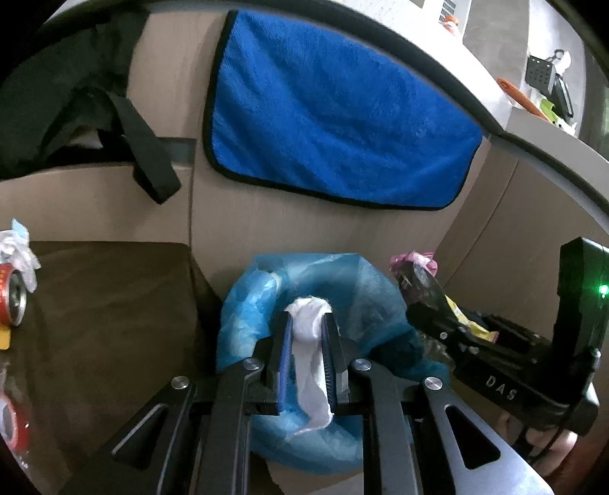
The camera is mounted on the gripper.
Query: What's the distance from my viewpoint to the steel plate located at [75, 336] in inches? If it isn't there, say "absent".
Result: absent
